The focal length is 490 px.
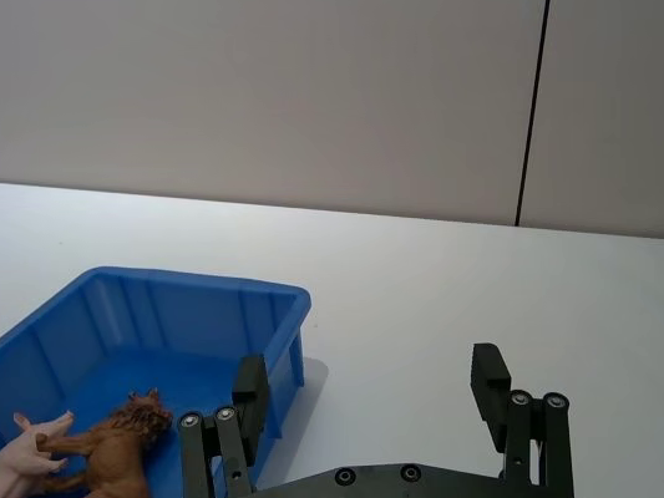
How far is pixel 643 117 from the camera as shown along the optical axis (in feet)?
1.509

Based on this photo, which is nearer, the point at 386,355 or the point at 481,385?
the point at 481,385

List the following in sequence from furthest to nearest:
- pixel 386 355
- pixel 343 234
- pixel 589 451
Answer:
pixel 343 234, pixel 386 355, pixel 589 451

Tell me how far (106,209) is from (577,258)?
55.9 centimetres

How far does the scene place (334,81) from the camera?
0.534 metres

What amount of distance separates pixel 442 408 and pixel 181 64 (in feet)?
1.545

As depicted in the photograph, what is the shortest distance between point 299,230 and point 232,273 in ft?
0.332

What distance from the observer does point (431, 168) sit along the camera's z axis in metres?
0.553

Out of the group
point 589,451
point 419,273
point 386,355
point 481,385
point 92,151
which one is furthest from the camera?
point 92,151

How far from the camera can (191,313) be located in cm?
36.9

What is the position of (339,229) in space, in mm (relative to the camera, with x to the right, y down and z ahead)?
(9, -22, 560)

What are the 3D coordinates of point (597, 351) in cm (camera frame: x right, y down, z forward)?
(21.1, 8.2, 37.9)

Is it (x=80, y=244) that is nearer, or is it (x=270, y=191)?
(x=80, y=244)

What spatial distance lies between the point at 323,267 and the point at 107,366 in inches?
8.39

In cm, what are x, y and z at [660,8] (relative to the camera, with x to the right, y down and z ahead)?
(29.1, -21.3, 41.2)

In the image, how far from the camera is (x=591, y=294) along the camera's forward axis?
0.438m

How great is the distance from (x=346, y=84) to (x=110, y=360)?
0.357 meters

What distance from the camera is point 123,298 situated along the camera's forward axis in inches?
14.95

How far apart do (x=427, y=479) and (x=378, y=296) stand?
0.345 meters

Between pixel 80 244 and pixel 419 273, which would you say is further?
pixel 80 244

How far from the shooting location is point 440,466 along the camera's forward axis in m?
0.305

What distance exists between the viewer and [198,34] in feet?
1.794

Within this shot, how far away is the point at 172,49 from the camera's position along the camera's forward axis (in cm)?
56.3
